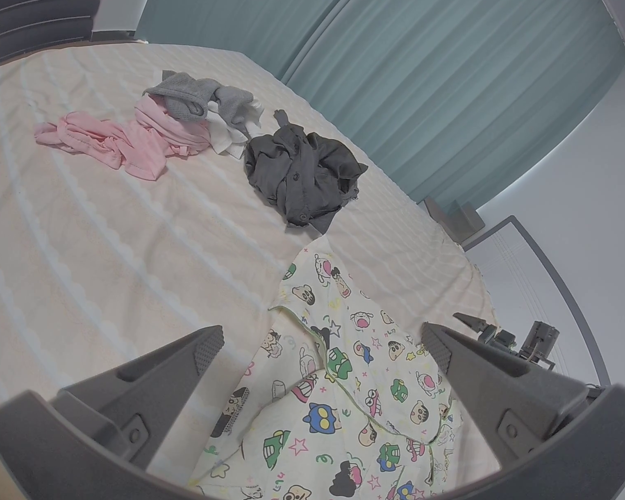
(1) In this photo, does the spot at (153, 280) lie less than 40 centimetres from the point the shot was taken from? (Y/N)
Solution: Y
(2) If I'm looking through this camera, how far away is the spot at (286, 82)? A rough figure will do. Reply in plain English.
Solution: The picture puts the spot at (286, 82) at a depth of 114 centimetres.
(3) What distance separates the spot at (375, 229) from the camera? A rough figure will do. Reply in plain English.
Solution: Along the camera's viewing axis, the spot at (375, 229) is 65 centimetres out.
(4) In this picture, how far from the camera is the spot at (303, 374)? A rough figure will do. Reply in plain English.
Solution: The distance between the lens and the spot at (303, 374) is 27 centimetres.
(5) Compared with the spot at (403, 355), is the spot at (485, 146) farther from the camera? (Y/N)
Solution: Y
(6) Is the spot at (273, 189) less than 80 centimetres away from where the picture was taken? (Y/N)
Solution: Y
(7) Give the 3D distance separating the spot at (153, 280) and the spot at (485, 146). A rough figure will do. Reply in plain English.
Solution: As the crow flies, the spot at (153, 280) to the spot at (485, 146) is 180 centimetres.
